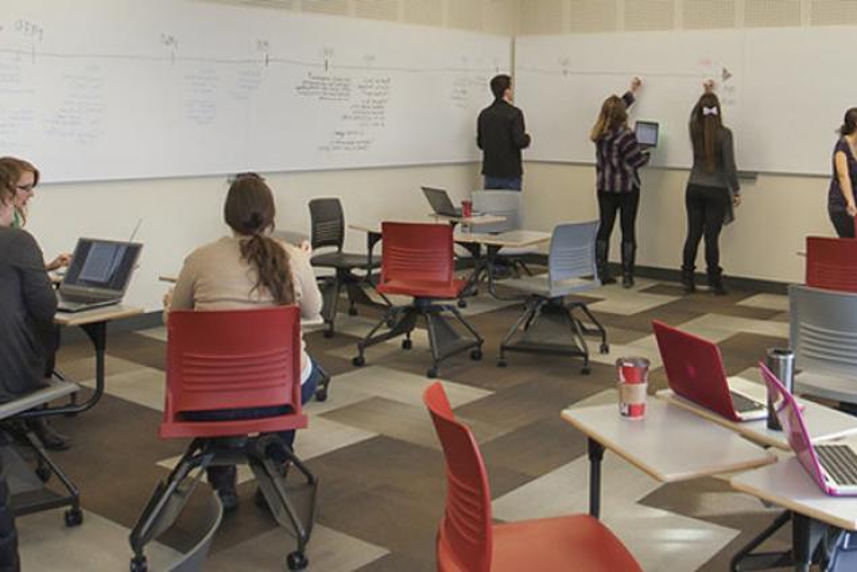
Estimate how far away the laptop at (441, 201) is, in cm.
734.0
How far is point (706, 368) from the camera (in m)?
2.762
